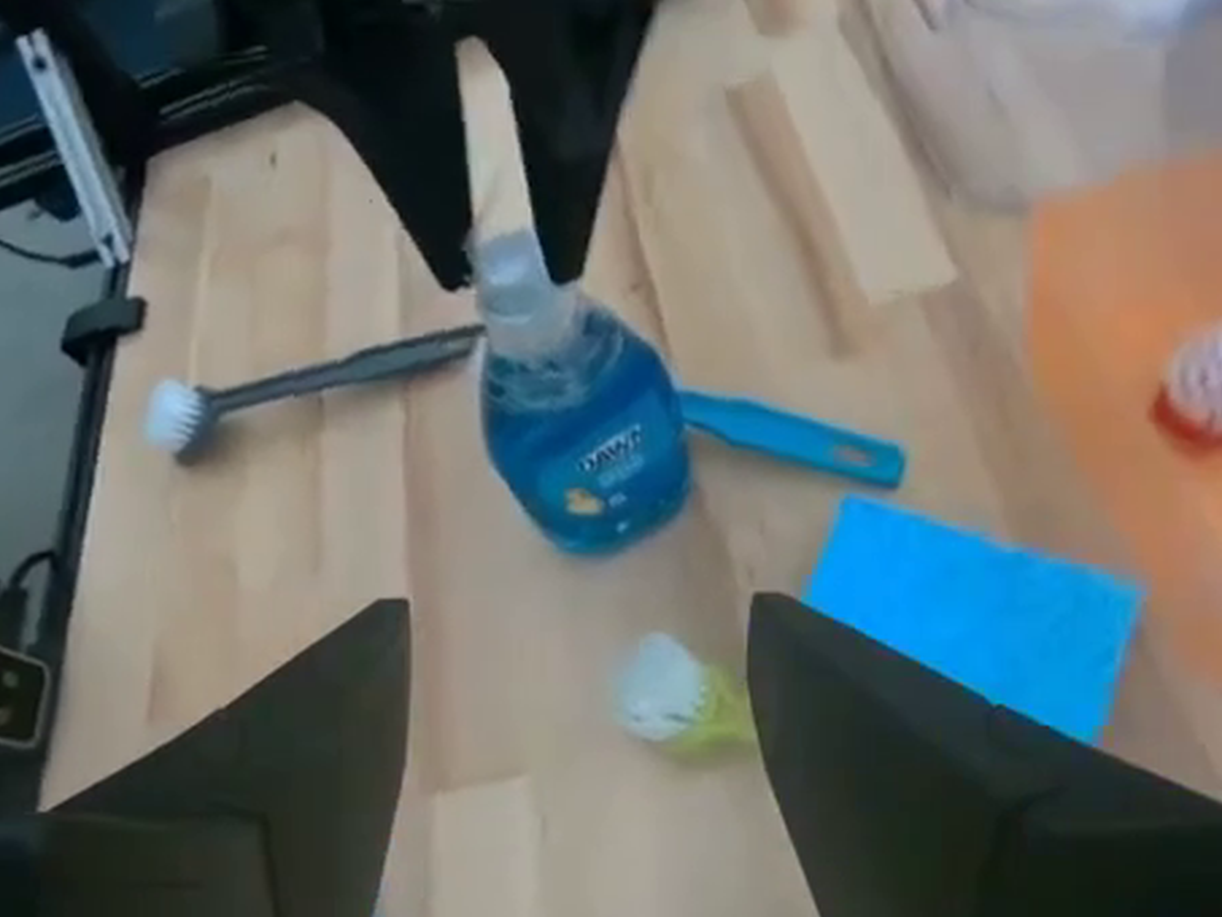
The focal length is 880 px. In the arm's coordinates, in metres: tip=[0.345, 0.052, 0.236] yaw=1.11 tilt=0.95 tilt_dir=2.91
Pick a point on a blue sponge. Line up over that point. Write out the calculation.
Blue sponge: at (1015, 621)
Where the gripper would land: (747, 885)
Error right in the image ~ 0.105 m
Error up in the image ~ 0.079 m
Image right, in the arm's axes = (cos(yaw), sin(yaw)) = (cos(1.11), sin(1.11)) = (0.445, 0.896)
Image up, in the arm's axes = (-sin(yaw), cos(yaw)) = (-0.896, 0.445)
Move = error right * image right + error up * image up = 0.105 * (0.445, 0.896) + 0.079 * (-0.896, 0.445) = (-0.024, 0.129) m
Target = tip + move = (0.345, 0.052) + (-0.024, 0.129) = (0.321, 0.181) m
Length of the move = sqrt((-0.024)**2 + 0.129**2) = 0.131 m
Lined up before the move (within 0.02 m)? 0.131 >= 0.02, so no
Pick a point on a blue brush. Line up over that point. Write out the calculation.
Blue brush: at (759, 427)
Where the gripper would land: (747, 885)
Error right in the image ~ 0.031 m
Error up in the image ~ 0.177 m
Image right, in the arm's axes = (cos(yaw), sin(yaw)) = (cos(1.11), sin(1.11)) = (0.445, 0.896)
Image up, in the arm's axes = (-sin(yaw), cos(yaw)) = (-0.896, 0.445)
Move = error right * image right + error up * image up = 0.031 * (0.445, 0.896) + 0.177 * (-0.896, 0.445) = (-0.145, 0.107) m
Target = tip + move = (0.345, 0.052) + (-0.145, 0.107) = (0.200, 0.159) m
Length of the move = sqrt((-0.145)**2 + 0.107**2) = 0.180 m
Lined up before the move (within 0.02 m)? 0.180 >= 0.02, so no
